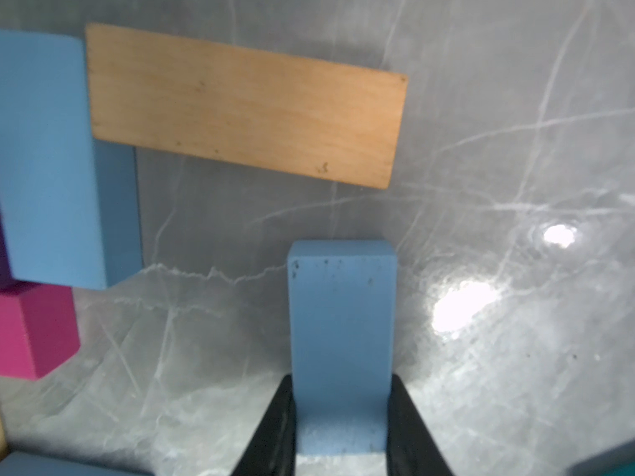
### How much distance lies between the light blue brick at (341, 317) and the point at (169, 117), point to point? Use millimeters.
64 mm or so.

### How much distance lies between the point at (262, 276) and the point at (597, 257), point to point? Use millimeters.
103 mm or so.

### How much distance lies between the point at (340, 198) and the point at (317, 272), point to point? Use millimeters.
23 mm or so.

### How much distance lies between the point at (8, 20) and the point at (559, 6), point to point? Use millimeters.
148 mm or so.

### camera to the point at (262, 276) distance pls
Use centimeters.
Estimated at 9.3 cm.

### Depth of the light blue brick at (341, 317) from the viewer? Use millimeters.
76 mm, roughly.

